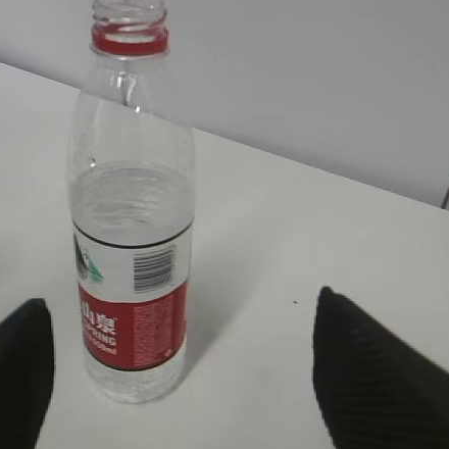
Is the bottle @ column 130, row 231 still farther away than 0.06 meters along the line the tool tip is pointing?
Answer: Yes.
How far do the fingertips need to slide left or right to match up with the bottle @ column 130, row 231? (Unit: m)
Answer: Left 0.022 meters.
